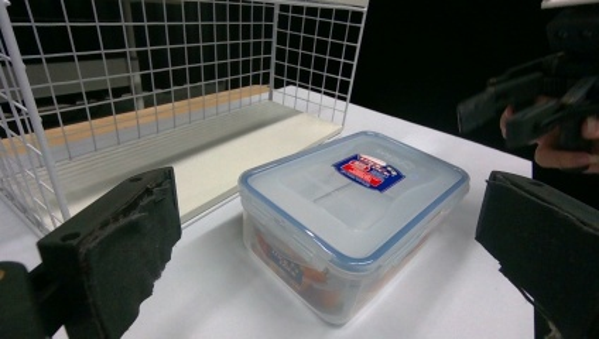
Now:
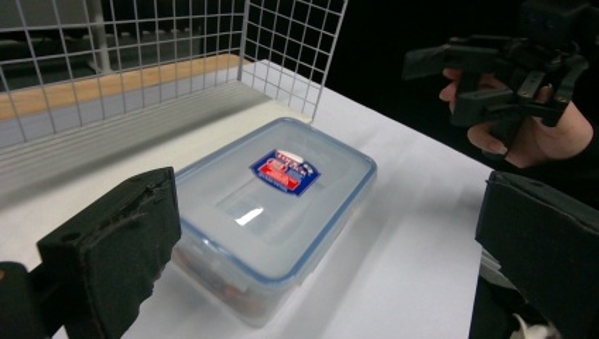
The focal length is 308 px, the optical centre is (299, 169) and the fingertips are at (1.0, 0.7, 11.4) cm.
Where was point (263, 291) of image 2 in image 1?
[342, 275]
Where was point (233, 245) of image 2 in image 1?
[314, 225]
